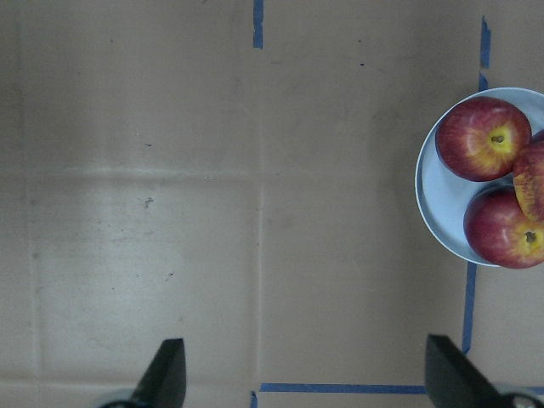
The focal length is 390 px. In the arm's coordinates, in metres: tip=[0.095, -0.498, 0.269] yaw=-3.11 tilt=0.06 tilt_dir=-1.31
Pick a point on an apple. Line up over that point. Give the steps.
Apple: at (484, 131)
Going straight down, the gripper lands at: (289, 248)
Offset right in the picture: about 0.171 m
Offset up in the picture: about 0.113 m
Picture right, in the arm's axes = (cos(yaw), sin(yaw)) = (cos(-3.11), sin(-3.11)) = (-1.000, -0.032)
Picture up, in the arm's axes = (-sin(yaw), cos(yaw)) = (0.032, -1.000)
Move = offset right * picture right + offset up * picture up = 0.171 * (-1.000, -0.032) + 0.113 * (0.032, -1.000) = (-0.167, -0.118) m
Goal = tip + move = (0.095, -0.498) + (-0.167, -0.118) = (-0.072, -0.616) m
Length of the move = sqrt((-0.167)^2 + (-0.118)^2) = 0.204 m
Already lined up (within 0.02 m)? 0.204 >= 0.02, so no
